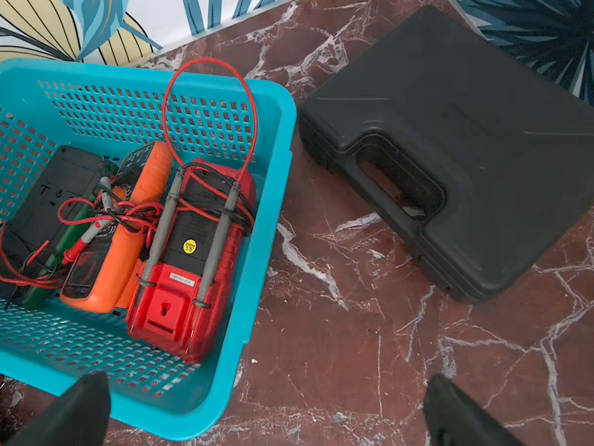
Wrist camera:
Need the closer of the basket and the orange multimeter at <101, 278> to the camera.
The orange multimeter.

Judging by the image, how wide do you think the black case at <499, 153> is?
8.9 inches.

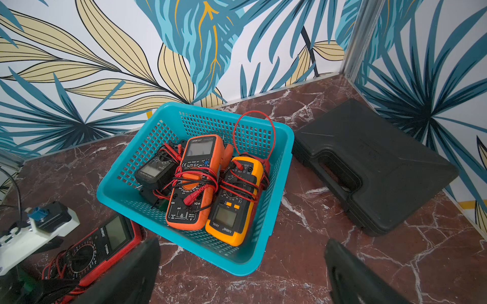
Need the closer of the teal basket and the black tool case to the camera.
The black tool case.

Judging by the image, how wide do you think the orange meter at <195, 185> is?
3.2 inches.

